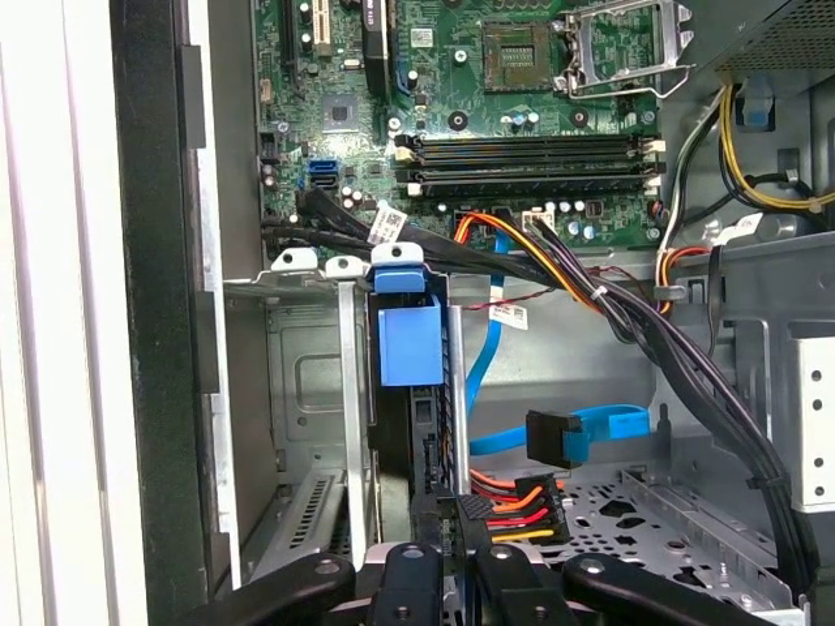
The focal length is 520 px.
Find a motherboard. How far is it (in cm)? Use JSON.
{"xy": [431, 107], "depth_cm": 31.5}
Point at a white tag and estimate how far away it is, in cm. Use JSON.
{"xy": [505, 313], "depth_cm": 27.4}
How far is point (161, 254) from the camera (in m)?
0.154
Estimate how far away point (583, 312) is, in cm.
34.0
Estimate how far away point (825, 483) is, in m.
0.179
